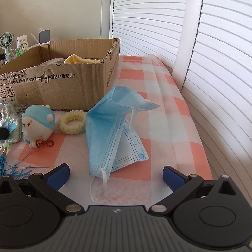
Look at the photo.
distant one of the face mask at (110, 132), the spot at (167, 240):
The face mask at (110, 132)
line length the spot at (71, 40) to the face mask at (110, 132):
34.0 cm
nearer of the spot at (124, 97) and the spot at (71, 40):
The spot at (124, 97)
